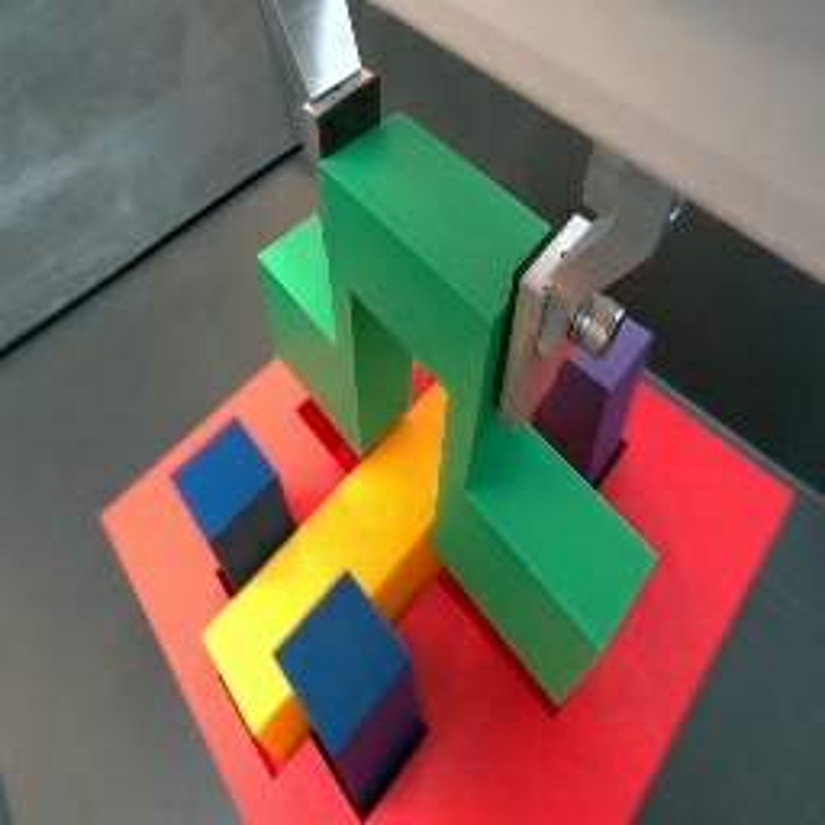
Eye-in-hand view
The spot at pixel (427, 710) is 0.055 m above the table.
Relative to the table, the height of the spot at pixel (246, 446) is 0.109 m.
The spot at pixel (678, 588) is 0.055 m above the table.
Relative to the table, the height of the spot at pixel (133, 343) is 0.000 m.
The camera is 0.257 m above the table.
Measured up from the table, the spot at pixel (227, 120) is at 0.035 m.
